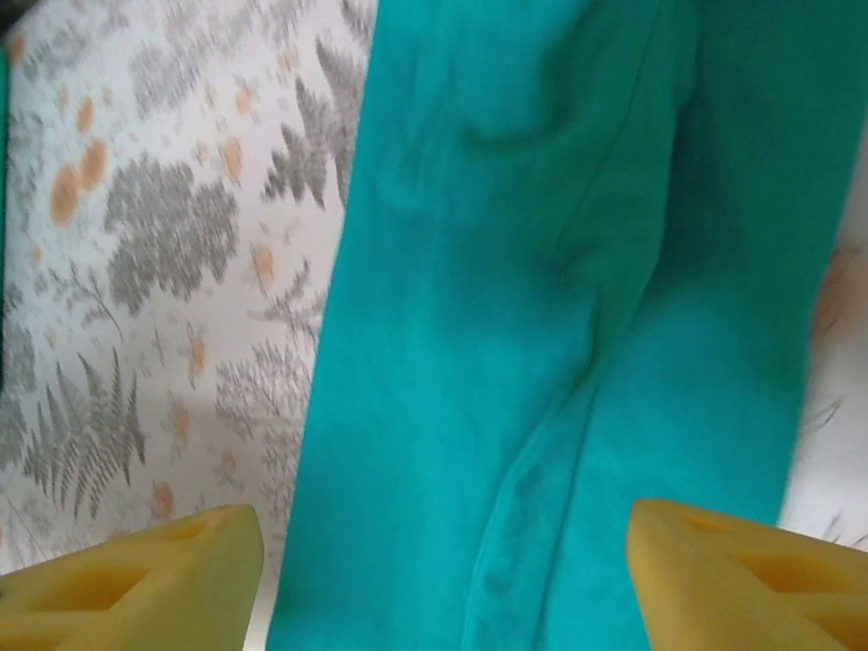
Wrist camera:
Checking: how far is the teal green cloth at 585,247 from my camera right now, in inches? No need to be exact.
6 in
